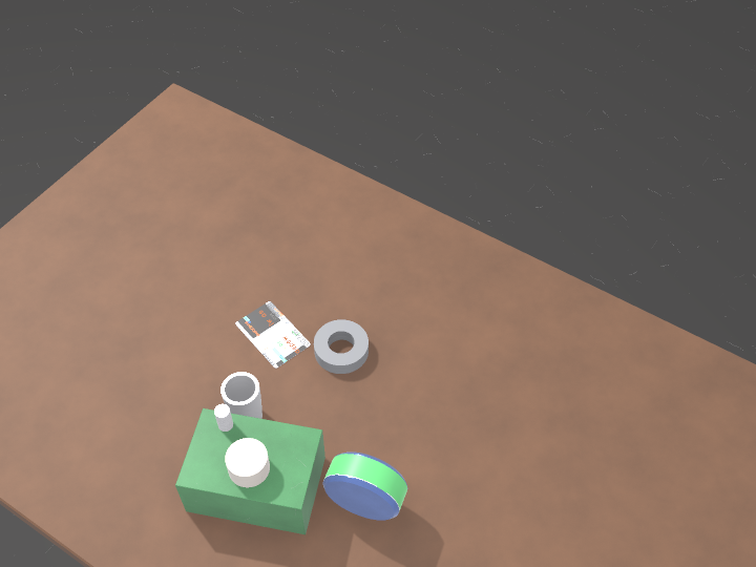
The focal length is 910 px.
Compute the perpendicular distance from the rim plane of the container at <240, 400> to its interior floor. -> 2.4 inches.
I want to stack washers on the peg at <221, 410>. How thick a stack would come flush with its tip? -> 1.2 inches.
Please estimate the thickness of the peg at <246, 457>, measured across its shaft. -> 1.7 inches.
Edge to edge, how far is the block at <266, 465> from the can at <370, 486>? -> 0.4 inches.
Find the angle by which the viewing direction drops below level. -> 53°.
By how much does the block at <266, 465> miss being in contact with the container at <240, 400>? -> 0.4 inches.
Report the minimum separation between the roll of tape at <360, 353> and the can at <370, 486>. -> 5.3 inches.
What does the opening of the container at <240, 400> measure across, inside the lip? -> 1.3 inches.
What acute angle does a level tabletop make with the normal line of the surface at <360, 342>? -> 89°.
